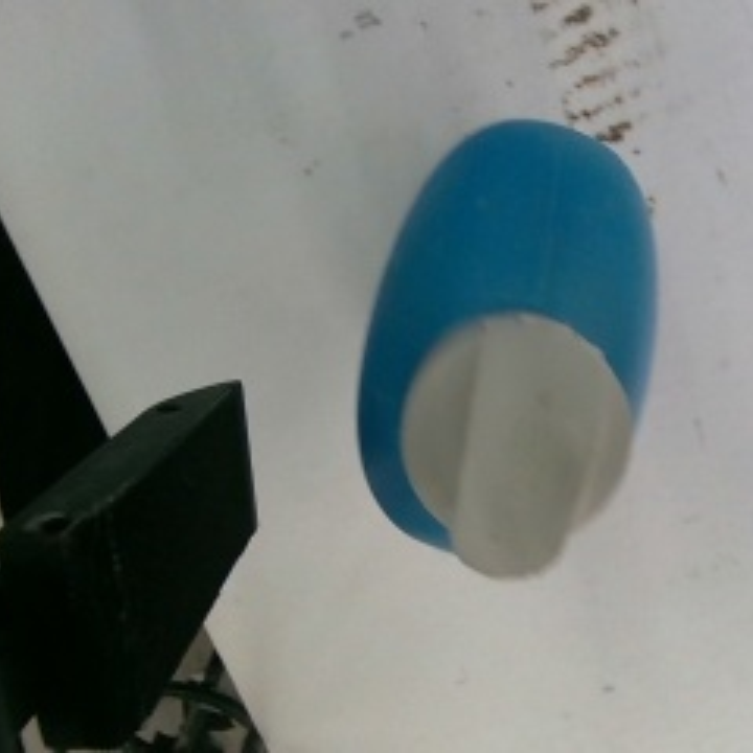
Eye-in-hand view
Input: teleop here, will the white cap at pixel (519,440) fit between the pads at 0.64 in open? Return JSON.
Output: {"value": false}
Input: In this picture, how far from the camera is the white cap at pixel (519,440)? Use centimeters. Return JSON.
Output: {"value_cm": 9.0}
